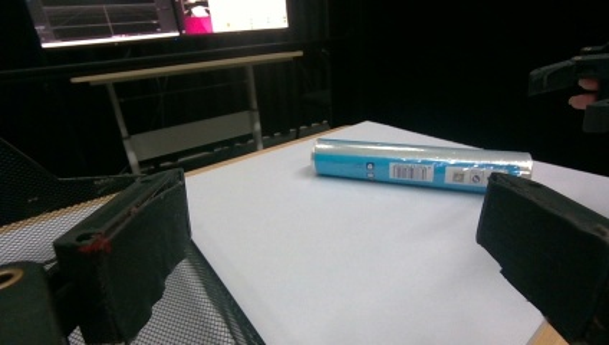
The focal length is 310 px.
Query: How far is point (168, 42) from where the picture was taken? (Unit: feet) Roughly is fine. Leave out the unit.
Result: 6
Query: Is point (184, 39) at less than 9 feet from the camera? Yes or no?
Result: yes
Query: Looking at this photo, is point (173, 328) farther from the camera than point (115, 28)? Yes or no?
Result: no
